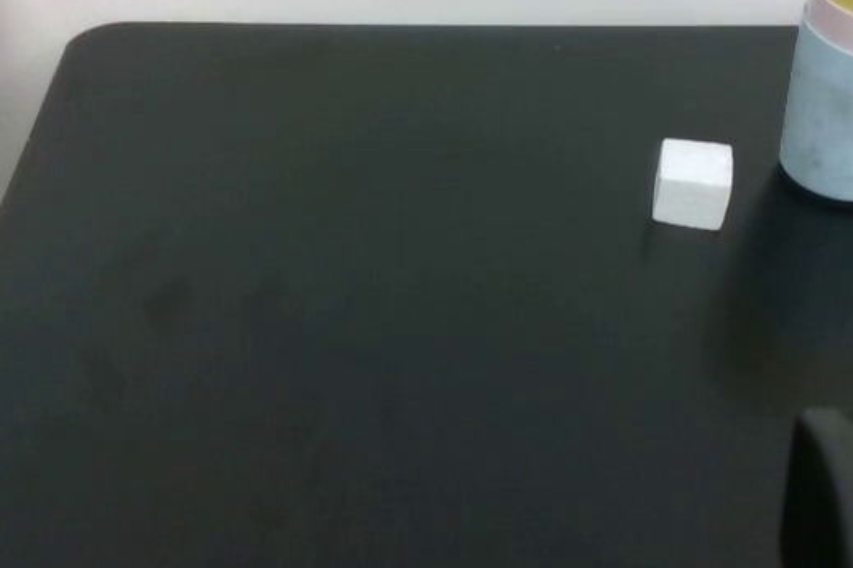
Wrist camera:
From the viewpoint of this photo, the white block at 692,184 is 48 centimeters away.
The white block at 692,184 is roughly 4 centimeters across.
